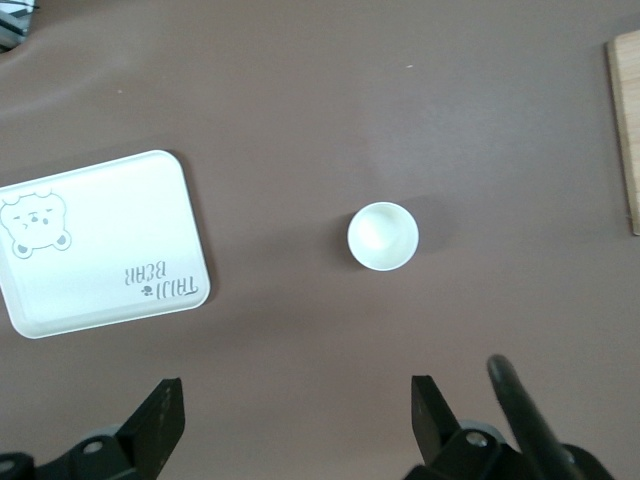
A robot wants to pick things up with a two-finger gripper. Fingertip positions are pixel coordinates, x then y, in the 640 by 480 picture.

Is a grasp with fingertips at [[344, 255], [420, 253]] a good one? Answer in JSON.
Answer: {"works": true}

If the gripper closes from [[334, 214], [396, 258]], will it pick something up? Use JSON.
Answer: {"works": false, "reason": "finger_hits_object"}

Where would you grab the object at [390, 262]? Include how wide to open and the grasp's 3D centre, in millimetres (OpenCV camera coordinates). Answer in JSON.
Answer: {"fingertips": [[348, 252], [413, 213]], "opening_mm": 90, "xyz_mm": [70, -10, 464]}

